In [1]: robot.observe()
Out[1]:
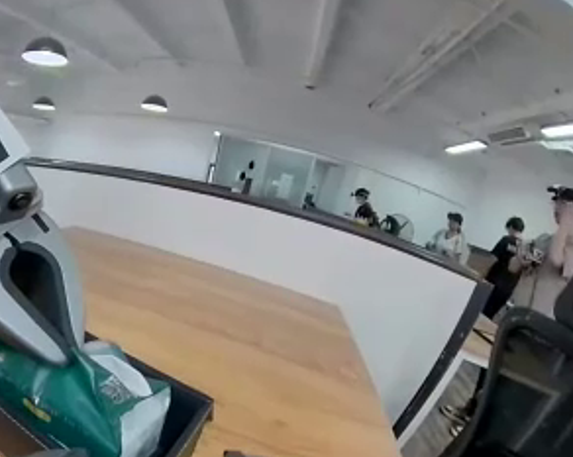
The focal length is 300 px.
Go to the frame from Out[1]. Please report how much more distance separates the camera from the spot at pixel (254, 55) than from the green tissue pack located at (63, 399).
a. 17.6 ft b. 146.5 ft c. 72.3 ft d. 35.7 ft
a
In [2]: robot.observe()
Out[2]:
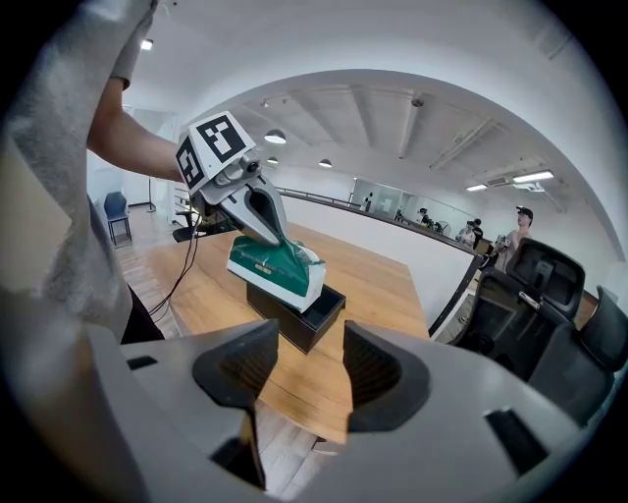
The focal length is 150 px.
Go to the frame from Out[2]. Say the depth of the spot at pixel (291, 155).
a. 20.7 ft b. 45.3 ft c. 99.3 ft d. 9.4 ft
a
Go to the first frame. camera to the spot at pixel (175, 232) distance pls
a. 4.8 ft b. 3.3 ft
b
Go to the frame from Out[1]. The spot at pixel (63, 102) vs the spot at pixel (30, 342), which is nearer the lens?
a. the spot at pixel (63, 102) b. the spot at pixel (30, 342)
b
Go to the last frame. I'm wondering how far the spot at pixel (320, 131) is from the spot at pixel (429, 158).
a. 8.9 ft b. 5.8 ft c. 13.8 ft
c
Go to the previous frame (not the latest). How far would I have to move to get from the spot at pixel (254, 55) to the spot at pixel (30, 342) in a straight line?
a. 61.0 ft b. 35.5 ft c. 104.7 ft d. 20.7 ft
d
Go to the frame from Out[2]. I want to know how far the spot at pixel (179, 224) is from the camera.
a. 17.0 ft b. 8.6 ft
b
